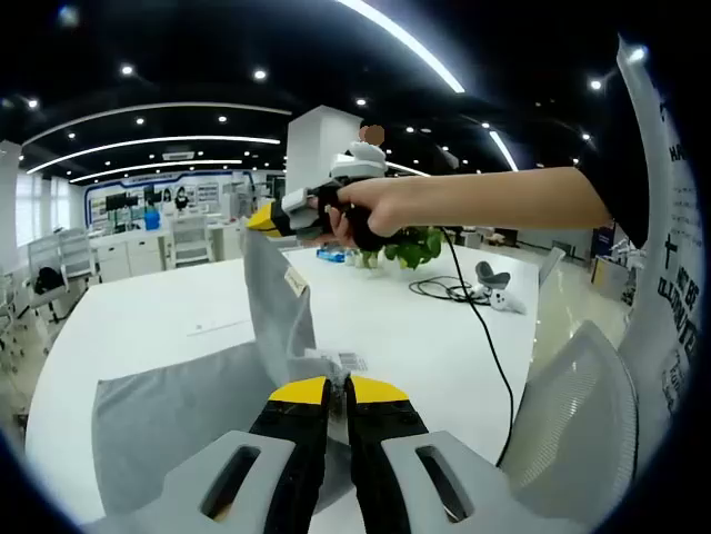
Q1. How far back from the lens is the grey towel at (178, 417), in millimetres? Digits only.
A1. 223

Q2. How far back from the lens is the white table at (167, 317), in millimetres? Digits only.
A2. 483

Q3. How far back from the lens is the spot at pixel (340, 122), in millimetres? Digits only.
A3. 3252

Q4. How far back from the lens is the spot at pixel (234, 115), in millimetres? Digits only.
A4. 3357

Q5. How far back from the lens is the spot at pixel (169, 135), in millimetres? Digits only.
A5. 3275

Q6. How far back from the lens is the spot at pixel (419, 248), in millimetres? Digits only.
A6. 807

